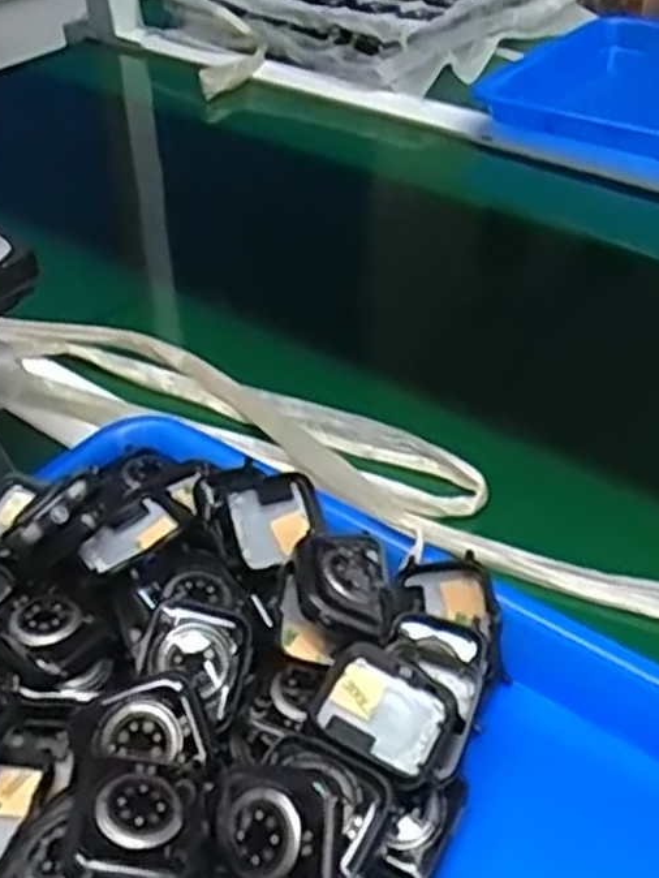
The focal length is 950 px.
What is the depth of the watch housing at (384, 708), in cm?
31.1
